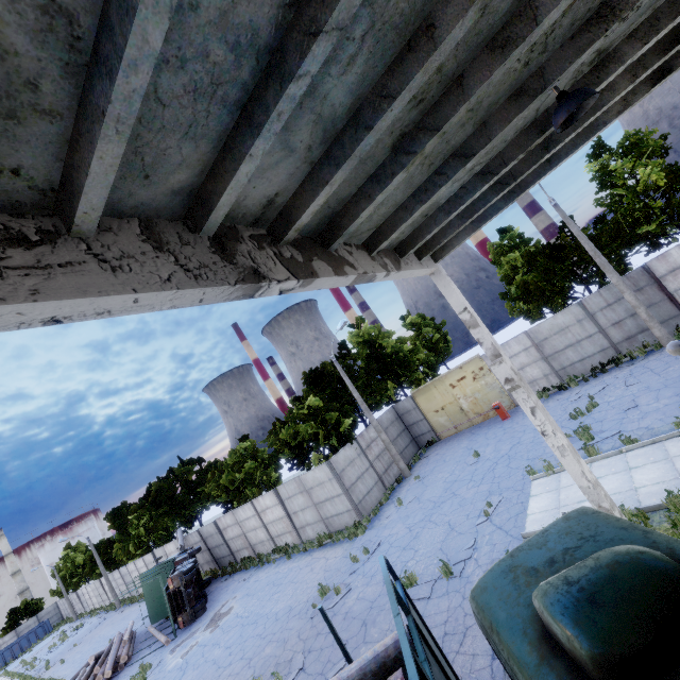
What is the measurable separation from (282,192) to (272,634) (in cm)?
1624

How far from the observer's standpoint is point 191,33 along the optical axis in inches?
82.6

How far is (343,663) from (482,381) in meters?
16.6

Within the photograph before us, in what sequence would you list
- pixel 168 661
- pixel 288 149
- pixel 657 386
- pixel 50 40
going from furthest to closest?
pixel 168 661 > pixel 657 386 > pixel 288 149 > pixel 50 40

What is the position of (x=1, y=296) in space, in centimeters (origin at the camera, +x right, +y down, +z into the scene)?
(-198, -25, 199)

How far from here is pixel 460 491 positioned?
588 inches

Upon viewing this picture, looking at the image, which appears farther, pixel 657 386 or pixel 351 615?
pixel 657 386

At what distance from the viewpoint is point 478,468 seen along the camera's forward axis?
1606cm

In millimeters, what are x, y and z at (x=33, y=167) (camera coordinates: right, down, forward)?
(-1988, -1120, 2205)

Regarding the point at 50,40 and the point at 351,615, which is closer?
the point at 50,40

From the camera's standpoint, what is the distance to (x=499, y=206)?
7738mm

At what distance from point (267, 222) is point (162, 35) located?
2505 mm

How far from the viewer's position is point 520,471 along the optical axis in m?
13.5

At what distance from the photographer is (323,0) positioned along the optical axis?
88.5 inches

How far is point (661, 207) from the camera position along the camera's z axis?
1758 cm

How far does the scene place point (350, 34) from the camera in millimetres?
2723

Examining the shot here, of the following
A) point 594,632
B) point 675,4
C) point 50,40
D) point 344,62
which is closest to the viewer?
point 50,40

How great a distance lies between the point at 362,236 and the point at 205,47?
395cm

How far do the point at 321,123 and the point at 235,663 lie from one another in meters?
17.7

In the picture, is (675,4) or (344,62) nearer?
(344,62)

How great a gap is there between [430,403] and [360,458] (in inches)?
266

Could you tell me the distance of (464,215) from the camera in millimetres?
7211

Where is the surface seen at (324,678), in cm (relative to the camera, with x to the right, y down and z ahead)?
(-43, 934, 938)
